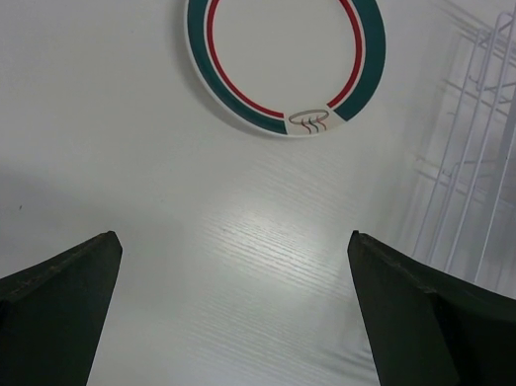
the plate seen at <287, 42> horizontal offset from tool tip = Right: 0.045 m
TCP to the plate seen at <287, 42> along tool axis = 0.272 m
